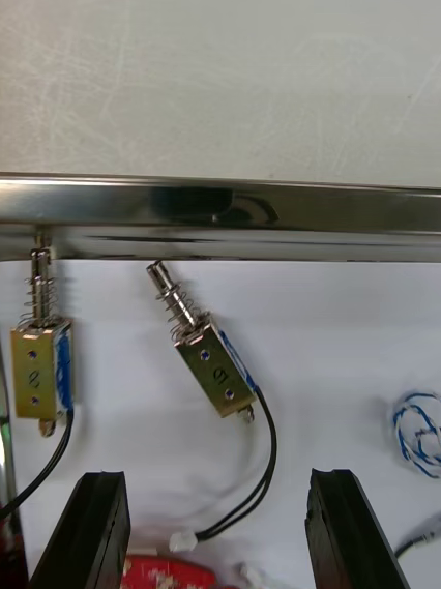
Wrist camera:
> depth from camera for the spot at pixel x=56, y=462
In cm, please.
Roughly 13.3 cm.
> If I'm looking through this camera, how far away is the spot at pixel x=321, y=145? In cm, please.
Depth: 12.7 cm.
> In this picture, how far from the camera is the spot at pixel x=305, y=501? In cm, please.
I'd say 16.1 cm.
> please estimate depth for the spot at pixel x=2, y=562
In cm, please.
The camera is 15.2 cm from the spot at pixel x=2, y=562.
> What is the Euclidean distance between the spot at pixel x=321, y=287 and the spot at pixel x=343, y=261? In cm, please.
approx 1.1 cm
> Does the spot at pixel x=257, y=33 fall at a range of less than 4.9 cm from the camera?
No
